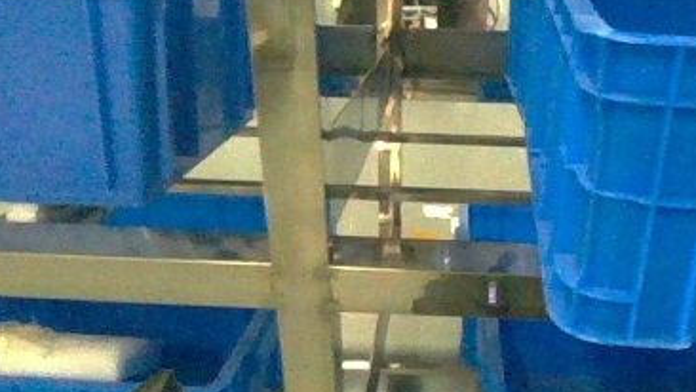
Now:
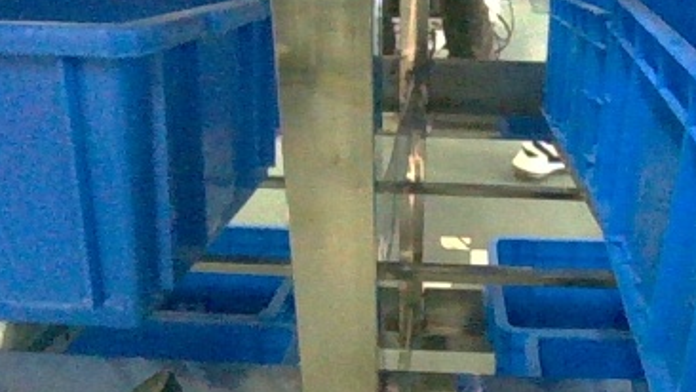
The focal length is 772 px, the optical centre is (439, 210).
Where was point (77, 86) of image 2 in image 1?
[96, 9]
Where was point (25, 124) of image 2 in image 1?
[56, 39]
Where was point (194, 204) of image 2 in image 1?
[189, 118]
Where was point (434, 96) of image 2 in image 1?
[409, 62]
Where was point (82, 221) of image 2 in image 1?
[100, 118]
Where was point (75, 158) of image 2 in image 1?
[94, 67]
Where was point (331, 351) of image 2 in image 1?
[291, 204]
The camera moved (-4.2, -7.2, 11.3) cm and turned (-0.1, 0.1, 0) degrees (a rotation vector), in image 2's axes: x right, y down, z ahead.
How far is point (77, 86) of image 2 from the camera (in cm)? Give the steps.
In image 1: (96, 9)
Lens distortion: small
Without the rotation = (96, 9) rotated by (0.1, -0.1, 0) degrees = (94, 7)
Shift in y = 7 - 86 = -79 px
Pixels from centre = 7 - 210 = -203 px
Depth = (focal length * move down - pixels from centre * move ahead) / shift = (772 * (-7.2) - (-203) * 11.3) / (-79) = (-5558.4 - (-2293.9)) / (-79) = -3264.5 / (-79) = 41.3 cm
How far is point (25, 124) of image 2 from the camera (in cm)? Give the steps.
In image 1: (56, 39)
Lens distortion: small
Without the rotation = (56, 39) rotated by (0.1, -0.1, 0) degrees = (54, 37)
Shift in y = 37 - 124 = -87 px
Pixels from centre = 37 - 210 = -173 px
Depth = (focal length * move down - pixels from centre * move ahead) / shift = (772 * (-7.2) - (-173) * 11.3) / (-87) = (-5558.4 - (-1954.9)) / (-87) = -3603.5 / (-87) = 41.4 cm
